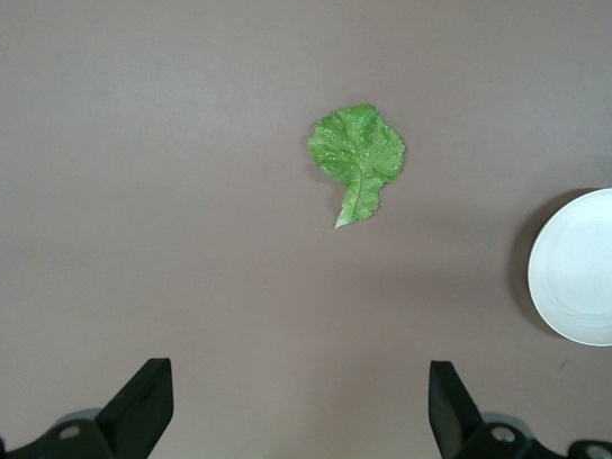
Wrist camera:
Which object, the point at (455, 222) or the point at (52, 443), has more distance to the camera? The point at (455, 222).
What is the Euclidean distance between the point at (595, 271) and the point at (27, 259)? 32.5 in.
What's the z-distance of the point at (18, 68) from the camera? 24.1 in.
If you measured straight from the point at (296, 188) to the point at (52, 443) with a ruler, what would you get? 20.7 in.
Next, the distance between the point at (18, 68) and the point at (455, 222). 25.3 in.
